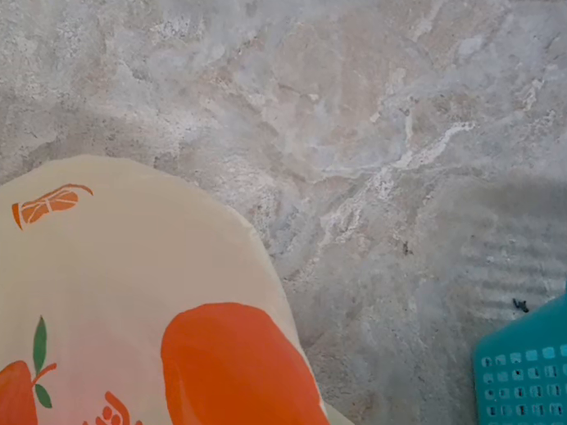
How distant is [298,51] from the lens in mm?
447

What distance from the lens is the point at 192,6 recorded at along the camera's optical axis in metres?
0.411

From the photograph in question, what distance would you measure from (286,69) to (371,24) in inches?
3.59

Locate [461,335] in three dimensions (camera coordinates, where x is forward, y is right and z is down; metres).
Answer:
(0.447, 0.120, 0.086)

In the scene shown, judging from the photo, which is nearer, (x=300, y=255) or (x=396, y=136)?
(x=300, y=255)

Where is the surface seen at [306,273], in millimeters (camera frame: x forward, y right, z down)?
(396, 11, 41)

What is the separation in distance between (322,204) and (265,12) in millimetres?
142

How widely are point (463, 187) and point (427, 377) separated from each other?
0.145 m

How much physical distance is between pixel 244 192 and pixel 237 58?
9.5 cm

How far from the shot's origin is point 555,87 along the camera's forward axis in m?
0.573

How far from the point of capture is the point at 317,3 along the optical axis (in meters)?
0.469

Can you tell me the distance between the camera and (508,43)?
55.9cm

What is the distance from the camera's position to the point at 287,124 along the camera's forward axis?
1.388 ft

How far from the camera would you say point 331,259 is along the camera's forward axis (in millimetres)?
410

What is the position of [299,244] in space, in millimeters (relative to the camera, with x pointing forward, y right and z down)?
(400, 7, 22)

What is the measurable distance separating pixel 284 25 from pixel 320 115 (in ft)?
0.230

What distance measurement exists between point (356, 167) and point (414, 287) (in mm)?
91

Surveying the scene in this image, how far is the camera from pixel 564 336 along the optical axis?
1.214ft

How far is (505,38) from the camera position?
0.560 meters
